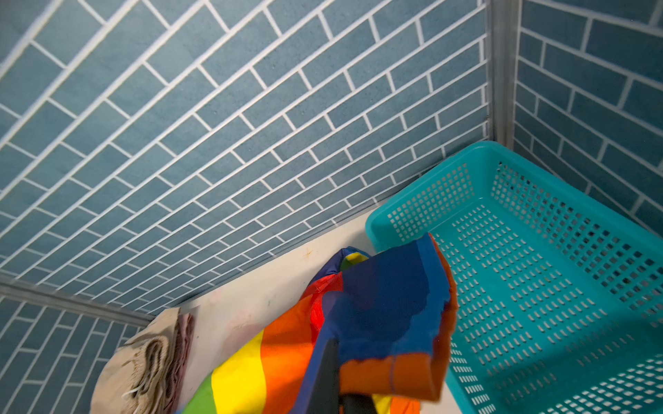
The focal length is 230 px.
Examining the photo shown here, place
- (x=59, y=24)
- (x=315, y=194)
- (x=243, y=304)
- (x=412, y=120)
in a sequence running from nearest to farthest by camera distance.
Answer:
(x=59, y=24) → (x=412, y=120) → (x=315, y=194) → (x=243, y=304)

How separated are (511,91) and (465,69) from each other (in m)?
0.096

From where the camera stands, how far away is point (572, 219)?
313 millimetres

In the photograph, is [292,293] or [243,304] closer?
[292,293]

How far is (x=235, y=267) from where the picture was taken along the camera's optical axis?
0.724 metres

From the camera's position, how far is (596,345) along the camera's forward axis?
11.75 inches

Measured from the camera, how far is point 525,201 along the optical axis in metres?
0.379

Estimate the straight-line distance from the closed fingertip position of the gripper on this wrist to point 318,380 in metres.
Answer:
0.025

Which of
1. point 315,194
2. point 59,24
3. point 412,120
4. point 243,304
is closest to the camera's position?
point 59,24

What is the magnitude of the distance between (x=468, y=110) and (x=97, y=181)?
2.423 ft

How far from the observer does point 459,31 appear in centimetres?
36.9

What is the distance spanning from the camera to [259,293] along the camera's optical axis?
63.6cm

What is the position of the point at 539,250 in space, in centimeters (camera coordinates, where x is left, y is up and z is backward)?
(-33.0, -5.2, -38.1)

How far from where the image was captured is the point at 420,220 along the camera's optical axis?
0.471 m

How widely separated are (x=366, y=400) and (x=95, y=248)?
2.621 feet

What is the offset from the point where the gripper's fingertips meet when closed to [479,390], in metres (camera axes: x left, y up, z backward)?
(-0.188, -0.163, -0.211)

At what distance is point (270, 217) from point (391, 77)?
1.303 feet

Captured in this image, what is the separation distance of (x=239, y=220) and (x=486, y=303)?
1.781 feet

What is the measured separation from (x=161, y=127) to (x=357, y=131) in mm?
348

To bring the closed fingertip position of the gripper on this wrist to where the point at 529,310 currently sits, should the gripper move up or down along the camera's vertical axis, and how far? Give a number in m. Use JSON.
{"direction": "down", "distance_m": 0.082}

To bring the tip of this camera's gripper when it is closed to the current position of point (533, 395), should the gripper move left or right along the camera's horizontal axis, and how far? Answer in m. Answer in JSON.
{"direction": "right", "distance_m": 0.255}

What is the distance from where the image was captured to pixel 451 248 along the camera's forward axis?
1.478ft

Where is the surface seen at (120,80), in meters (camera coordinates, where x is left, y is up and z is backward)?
(0.320, 0.187, -0.344)

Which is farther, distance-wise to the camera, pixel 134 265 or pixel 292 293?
pixel 134 265

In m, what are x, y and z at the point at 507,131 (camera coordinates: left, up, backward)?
(-0.355, 0.164, -0.486)

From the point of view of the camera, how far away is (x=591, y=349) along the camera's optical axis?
29.9 cm

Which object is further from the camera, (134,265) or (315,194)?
(134,265)
